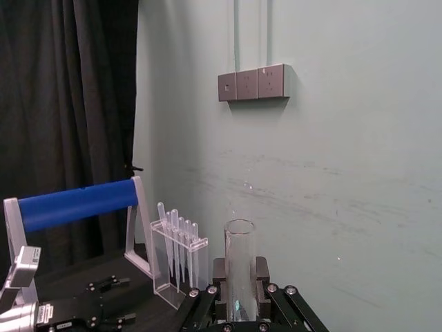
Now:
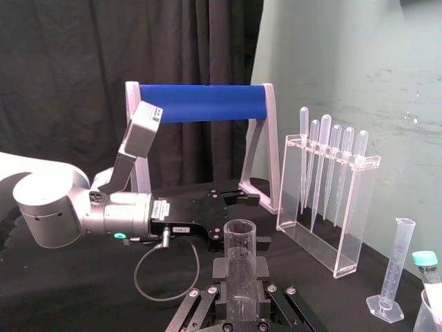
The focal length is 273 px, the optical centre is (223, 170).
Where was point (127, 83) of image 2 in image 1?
[6, 201]
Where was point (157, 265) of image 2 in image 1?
out of view
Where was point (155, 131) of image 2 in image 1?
[35, 268]
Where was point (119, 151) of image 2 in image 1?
[5, 286]
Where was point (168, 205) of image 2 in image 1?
[52, 307]
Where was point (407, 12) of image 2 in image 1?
[234, 113]
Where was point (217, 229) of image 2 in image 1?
[93, 318]
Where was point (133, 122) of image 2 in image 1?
[17, 267]
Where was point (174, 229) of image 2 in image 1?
[58, 326]
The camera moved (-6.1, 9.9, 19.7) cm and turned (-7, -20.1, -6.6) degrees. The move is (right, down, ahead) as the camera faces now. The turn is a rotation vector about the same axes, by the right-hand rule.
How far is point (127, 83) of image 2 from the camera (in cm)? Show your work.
Same point in image 1: (6, 201)
Lens distortion: small
With the camera's turn undone = (6, 201) rotated by (7, 20.1, 6.6) degrees = (132, 149)
Shift in y = 149 - 83 = 66 px
Pixels from centre = 149 - 170 = -21 px
Depth = (focal length × move down - pixels from centre × move ahead) / shift = (273 × 9.9 - (-21) × 19.7) / 66 = (2702.7 - (-413.7)) / 66 = 3116.4 / 66 = 47.2 cm
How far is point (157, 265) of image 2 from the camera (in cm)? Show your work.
Same point in image 1: out of view, so can't triangulate
Depth by eye ≈ 44.1 cm
